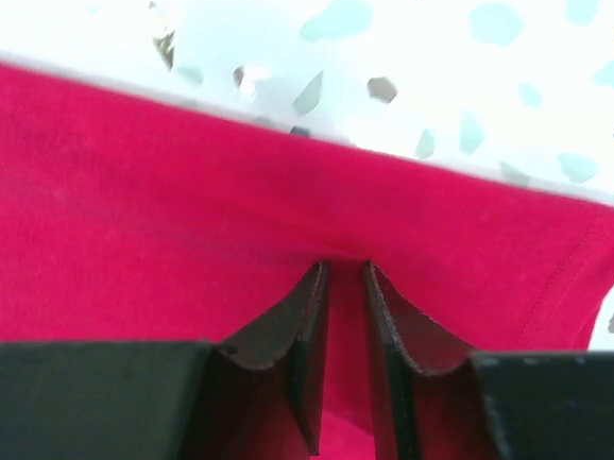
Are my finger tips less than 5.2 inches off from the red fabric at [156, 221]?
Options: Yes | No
Yes
